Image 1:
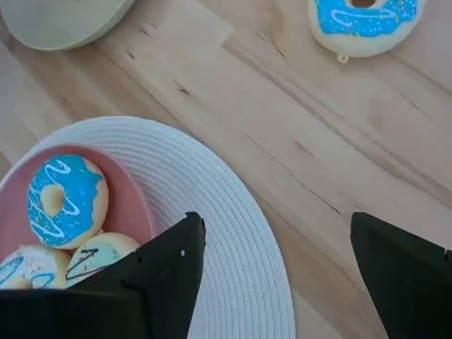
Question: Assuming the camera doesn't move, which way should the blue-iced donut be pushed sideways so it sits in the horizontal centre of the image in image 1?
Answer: Right.

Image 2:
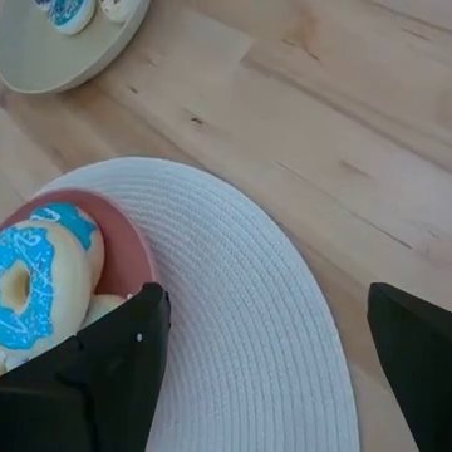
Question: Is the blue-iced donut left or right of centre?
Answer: Left.

